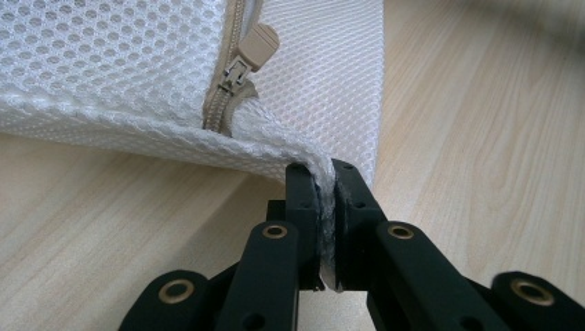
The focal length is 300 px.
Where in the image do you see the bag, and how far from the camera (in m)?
(124, 76), 0.097 m

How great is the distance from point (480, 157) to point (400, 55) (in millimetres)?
79

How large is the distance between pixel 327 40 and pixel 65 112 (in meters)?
0.132

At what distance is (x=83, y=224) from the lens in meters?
0.108

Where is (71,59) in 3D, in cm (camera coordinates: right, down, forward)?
(-7.1, -3.4, 9.5)

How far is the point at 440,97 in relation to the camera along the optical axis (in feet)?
0.597

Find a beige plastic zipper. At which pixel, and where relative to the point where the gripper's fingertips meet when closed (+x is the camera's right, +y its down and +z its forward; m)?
(242, 68), offset (-0.027, -0.041, -0.009)

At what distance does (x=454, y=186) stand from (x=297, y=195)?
0.364 feet

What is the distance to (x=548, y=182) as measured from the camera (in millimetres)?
172

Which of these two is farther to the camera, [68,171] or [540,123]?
[540,123]

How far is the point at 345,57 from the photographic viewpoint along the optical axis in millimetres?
168

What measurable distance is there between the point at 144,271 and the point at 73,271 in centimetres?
2.2

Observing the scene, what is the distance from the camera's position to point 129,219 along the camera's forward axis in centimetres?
11.2

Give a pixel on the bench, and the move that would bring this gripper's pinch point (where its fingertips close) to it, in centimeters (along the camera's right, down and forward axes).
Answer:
(483,138), offset (10.3, -2.3, 6.2)

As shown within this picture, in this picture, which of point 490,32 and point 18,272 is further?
point 490,32

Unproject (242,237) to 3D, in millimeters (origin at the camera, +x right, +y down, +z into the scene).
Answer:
(-20, 29, 119)

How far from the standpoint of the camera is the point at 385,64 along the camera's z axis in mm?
183

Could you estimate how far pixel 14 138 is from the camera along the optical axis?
0.377 feet

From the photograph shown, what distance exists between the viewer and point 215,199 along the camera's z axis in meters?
0.123

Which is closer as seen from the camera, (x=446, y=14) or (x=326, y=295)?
(x=326, y=295)
